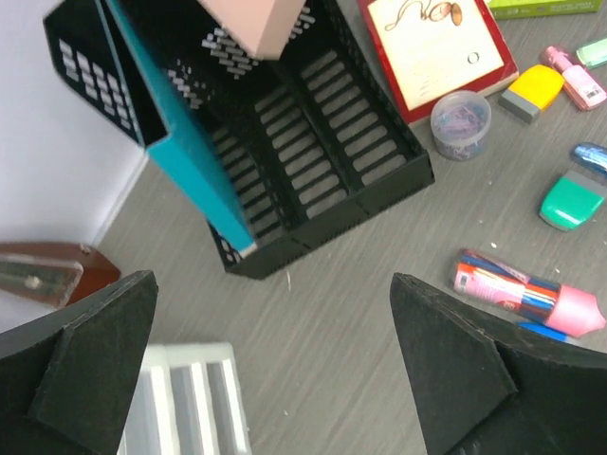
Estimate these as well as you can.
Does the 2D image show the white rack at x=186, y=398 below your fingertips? Yep.
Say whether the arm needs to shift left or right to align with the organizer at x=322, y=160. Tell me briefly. The organizer at x=322, y=160? right.
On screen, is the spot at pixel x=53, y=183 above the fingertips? Yep.
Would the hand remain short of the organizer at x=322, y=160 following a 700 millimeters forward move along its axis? Nope.
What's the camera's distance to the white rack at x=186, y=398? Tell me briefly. I'd estimate 436 millimeters.
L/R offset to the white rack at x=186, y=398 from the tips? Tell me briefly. Estimate: 95 millimeters to the left.
